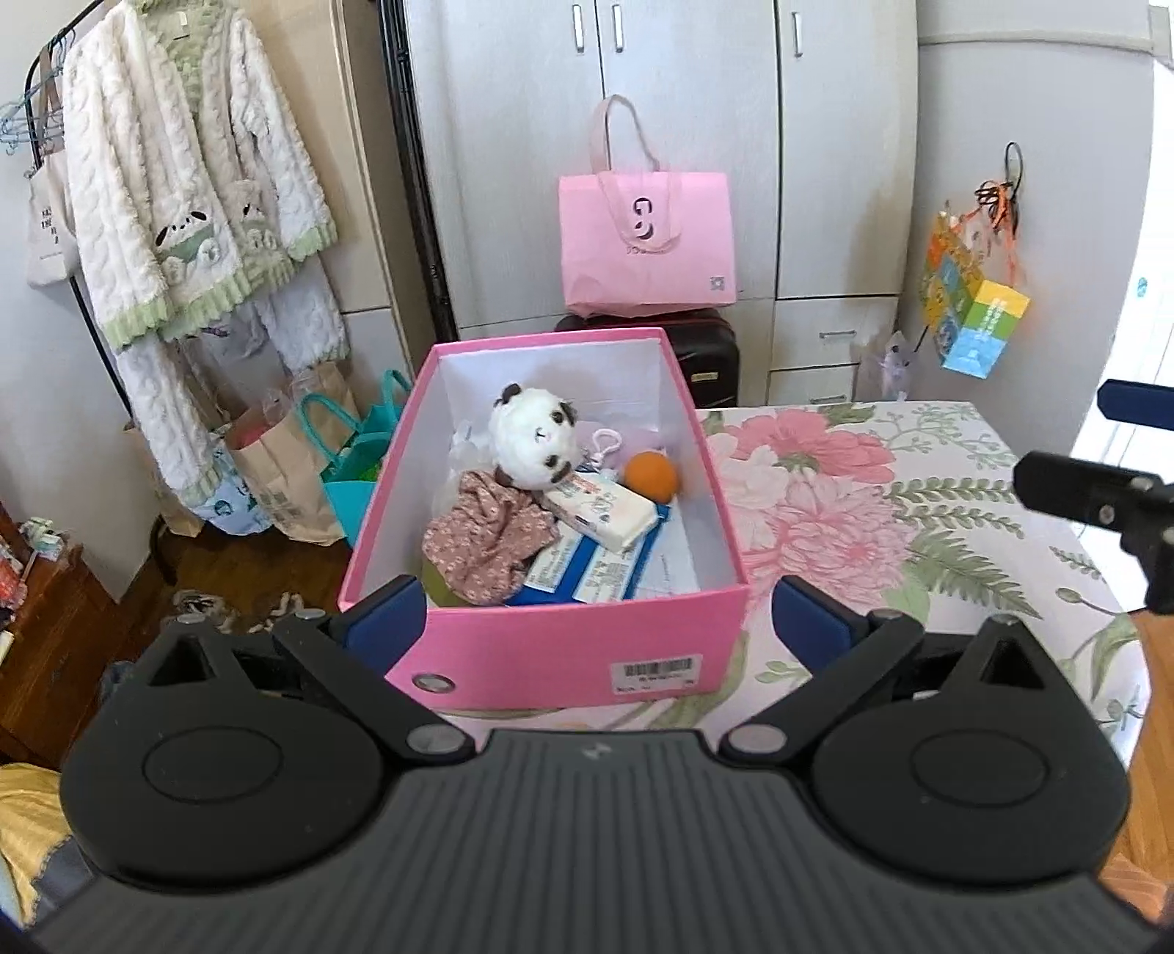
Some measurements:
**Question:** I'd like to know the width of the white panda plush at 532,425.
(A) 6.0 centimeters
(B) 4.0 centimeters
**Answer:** A

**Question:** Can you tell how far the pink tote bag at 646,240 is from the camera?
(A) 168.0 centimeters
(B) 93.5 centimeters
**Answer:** B

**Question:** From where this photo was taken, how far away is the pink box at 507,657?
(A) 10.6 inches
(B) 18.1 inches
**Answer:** A

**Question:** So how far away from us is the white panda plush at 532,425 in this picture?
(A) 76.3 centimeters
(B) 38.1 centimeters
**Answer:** B

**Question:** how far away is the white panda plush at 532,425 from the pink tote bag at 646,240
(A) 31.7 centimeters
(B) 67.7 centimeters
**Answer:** B

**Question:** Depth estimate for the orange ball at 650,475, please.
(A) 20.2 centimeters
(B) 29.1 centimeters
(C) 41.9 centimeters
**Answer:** C

